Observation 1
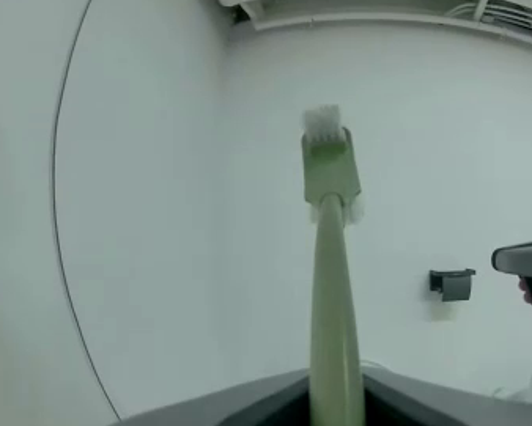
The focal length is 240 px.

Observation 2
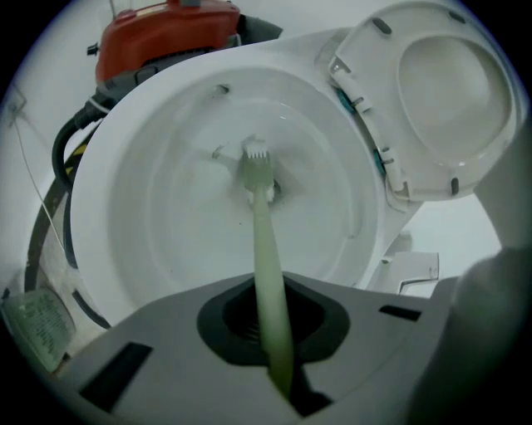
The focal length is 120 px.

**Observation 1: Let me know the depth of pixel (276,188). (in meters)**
~1.213 m.

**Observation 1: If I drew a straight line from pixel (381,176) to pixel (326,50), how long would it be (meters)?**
~0.861 m.

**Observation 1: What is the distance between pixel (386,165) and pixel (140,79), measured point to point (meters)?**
~1.081 m.

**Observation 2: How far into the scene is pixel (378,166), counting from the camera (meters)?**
~0.199 m.

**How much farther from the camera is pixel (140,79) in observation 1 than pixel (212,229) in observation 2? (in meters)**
0.624 m.

